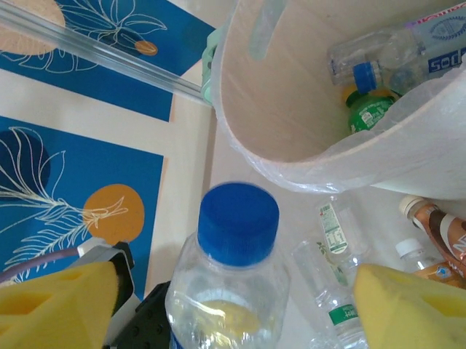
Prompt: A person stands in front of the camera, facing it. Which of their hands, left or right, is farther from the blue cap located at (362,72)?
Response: right

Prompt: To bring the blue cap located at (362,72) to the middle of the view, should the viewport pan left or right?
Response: right

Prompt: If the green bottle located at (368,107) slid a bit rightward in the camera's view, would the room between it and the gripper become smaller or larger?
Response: larger

